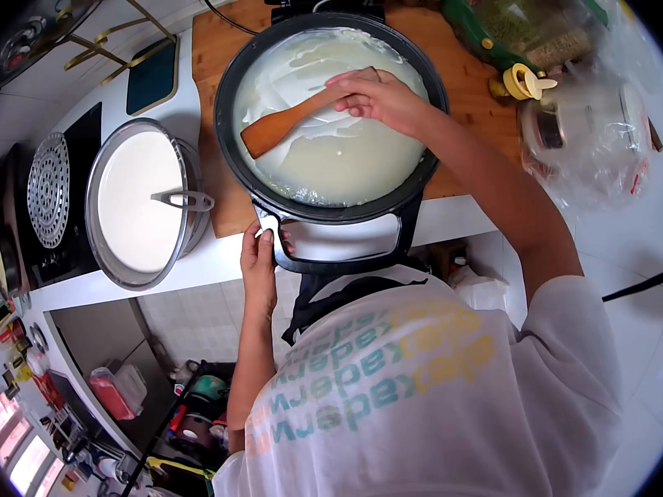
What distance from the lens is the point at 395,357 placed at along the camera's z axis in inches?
6.82

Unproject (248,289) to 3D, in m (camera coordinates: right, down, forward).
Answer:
(-0.113, 0.056, 0.332)

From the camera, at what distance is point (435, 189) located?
0.41 metres

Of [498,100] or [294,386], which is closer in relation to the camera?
[294,386]

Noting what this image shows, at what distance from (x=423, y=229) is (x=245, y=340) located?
0.38 metres

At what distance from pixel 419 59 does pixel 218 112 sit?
0.32 meters

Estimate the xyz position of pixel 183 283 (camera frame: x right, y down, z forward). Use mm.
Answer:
(-328, 77, 494)

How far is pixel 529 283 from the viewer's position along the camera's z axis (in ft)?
0.68

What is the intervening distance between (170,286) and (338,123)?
482 millimetres

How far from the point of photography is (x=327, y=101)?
0.28 meters

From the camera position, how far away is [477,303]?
0.76m

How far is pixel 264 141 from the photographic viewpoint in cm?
32.5

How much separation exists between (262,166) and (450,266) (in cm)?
90.2

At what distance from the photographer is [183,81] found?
0.38m

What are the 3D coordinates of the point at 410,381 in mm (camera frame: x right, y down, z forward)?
(56, 94, 157)

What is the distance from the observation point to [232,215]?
40.5 cm

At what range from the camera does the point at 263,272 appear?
32.5cm

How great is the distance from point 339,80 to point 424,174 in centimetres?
17.5

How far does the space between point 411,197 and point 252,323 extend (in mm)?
278
